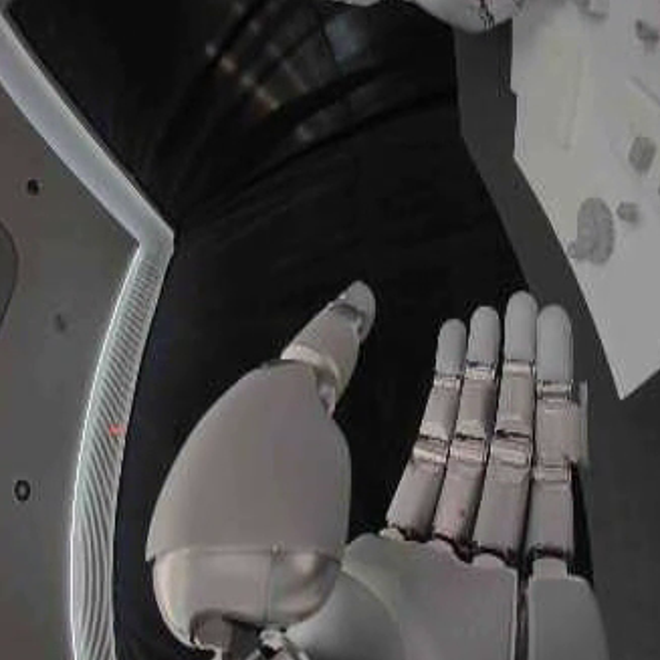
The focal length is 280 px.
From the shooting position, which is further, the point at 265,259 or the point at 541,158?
the point at 265,259

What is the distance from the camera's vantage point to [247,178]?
1.363 metres

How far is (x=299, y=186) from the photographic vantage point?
1154 millimetres

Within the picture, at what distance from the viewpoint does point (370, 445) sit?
63.0cm

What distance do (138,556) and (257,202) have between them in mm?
1334

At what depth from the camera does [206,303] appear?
3.716 ft

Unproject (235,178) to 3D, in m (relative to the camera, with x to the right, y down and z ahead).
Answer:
(-0.498, -0.630, 1.356)

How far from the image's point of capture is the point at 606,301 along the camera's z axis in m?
0.205

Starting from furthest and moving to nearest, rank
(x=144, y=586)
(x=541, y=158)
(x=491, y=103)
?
(x=144, y=586) → (x=491, y=103) → (x=541, y=158)

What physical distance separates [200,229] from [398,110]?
109.3 cm

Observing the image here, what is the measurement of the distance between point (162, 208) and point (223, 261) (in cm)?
62.2

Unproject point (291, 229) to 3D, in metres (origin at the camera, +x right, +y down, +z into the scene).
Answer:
(-0.150, -0.310, 1.056)

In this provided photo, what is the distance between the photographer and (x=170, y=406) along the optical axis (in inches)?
40.11

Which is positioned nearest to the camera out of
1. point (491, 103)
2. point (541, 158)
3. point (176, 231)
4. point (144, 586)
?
point (541, 158)

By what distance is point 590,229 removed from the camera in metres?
0.203

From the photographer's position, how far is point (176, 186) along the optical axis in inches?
52.44

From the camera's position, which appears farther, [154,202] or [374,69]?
[154,202]

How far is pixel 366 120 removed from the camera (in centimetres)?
116.8

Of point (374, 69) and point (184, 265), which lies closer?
point (374, 69)

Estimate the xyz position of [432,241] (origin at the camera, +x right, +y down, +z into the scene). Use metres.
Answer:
(0.293, -0.214, 0.767)

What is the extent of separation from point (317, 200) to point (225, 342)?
1.794 ft

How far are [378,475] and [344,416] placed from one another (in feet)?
0.484

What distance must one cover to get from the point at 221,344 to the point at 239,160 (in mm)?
766
